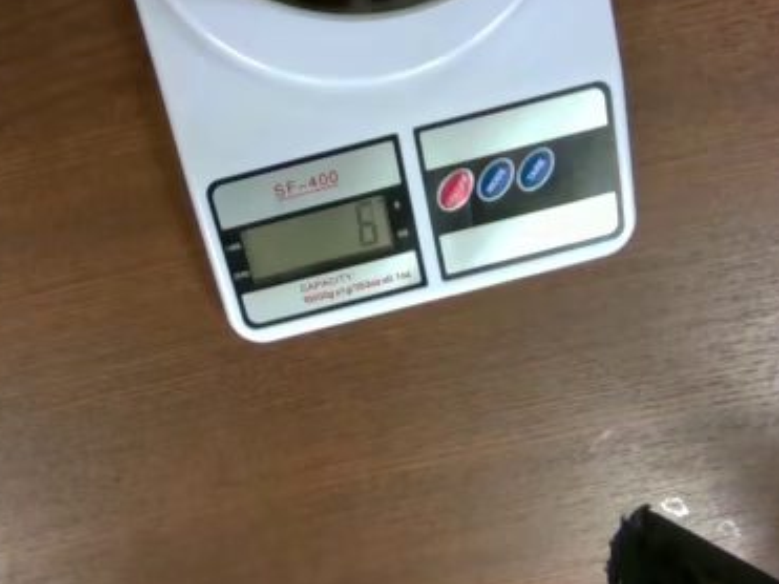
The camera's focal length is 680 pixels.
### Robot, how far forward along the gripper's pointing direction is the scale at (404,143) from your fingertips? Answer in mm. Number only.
163

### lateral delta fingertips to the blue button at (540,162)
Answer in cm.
8.3 right

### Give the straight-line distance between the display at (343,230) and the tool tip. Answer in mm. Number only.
159

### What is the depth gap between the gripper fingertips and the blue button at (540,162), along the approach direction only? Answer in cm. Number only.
16.5

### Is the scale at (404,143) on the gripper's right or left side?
right

